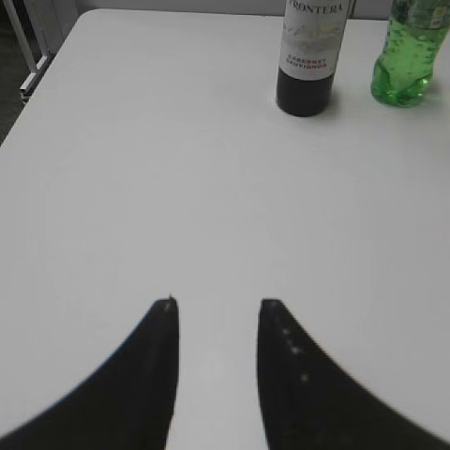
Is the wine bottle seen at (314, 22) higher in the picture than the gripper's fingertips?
yes
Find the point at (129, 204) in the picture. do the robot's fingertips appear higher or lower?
lower
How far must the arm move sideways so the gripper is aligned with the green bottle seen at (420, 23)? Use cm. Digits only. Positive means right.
20.2
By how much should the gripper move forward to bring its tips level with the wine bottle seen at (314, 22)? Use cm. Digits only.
35.6
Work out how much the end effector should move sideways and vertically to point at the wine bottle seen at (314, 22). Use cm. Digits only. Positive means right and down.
[9.2, -8.6]
